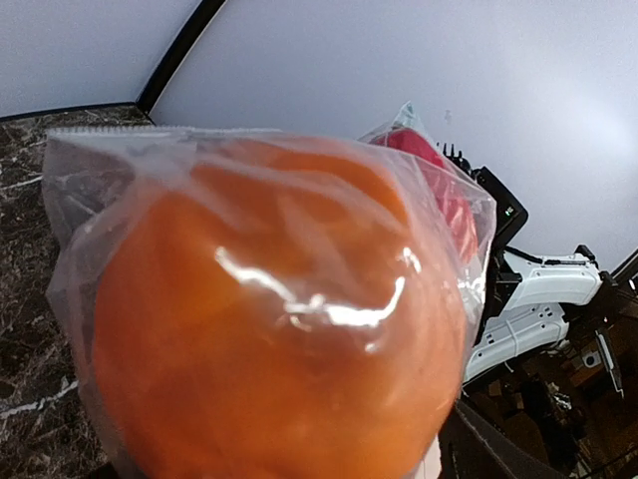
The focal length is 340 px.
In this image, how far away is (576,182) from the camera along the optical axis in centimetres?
52.0

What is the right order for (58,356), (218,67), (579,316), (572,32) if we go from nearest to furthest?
(58,356), (579,316), (572,32), (218,67)

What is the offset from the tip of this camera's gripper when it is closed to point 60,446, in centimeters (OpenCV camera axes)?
(-21.3, 11.8, 10.4)

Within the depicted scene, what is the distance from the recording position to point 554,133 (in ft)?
1.658

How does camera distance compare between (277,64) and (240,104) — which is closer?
(277,64)

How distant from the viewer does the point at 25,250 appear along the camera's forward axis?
11.07 inches

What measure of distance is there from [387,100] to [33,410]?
26.25 inches

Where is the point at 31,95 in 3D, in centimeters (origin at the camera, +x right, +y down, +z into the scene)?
(-44.8, -23.3, 38.6)

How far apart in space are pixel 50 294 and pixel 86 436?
14.1cm

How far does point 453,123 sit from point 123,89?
657 mm

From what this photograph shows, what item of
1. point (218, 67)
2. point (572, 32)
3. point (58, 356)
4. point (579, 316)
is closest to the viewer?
point (58, 356)

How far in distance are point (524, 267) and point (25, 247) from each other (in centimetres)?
56.2

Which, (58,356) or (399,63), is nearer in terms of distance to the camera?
(58,356)

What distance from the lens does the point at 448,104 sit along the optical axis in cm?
55.0

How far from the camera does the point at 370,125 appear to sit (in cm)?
60.2

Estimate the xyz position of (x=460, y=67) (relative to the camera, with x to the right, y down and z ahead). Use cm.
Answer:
(26.8, -31.1, 52.0)

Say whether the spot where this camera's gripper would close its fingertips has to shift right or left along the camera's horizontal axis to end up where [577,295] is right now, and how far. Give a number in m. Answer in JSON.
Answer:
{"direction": "right", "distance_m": 0.356}

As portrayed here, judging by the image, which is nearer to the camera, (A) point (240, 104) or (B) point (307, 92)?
(B) point (307, 92)

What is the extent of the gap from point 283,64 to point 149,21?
10.91 inches

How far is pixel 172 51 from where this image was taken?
0.620m

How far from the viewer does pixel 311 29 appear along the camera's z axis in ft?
1.855

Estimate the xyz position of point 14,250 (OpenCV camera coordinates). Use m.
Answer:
(-0.316, 0.011, 0.270)

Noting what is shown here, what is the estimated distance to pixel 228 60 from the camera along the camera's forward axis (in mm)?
627

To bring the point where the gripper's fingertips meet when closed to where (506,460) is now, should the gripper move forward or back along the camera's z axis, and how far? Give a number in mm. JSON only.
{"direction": "back", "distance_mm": 36}

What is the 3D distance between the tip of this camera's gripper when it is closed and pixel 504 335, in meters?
0.445

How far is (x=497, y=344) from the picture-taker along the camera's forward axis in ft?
1.402

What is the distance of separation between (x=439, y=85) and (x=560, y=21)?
29.2cm
